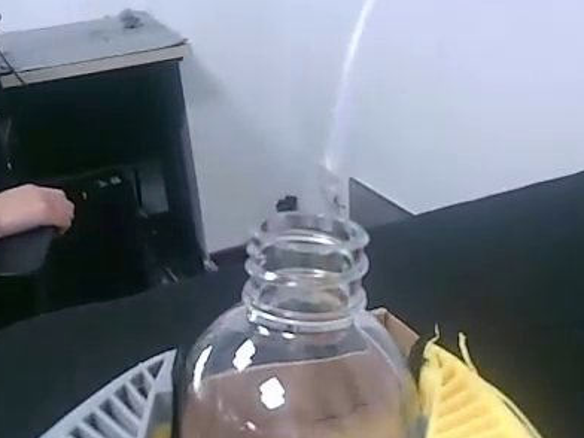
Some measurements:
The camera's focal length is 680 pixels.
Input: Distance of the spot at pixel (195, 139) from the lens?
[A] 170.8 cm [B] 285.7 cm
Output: [A]
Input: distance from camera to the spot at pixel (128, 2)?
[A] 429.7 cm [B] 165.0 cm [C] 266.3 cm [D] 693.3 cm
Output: [B]
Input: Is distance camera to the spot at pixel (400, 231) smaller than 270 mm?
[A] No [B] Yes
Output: [A]
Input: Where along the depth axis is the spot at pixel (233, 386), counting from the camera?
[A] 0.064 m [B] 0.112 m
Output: [B]
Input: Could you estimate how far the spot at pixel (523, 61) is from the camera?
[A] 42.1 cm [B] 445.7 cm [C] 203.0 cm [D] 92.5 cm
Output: [D]
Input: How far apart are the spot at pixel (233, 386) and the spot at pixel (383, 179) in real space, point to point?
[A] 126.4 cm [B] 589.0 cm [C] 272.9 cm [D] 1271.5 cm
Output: [A]
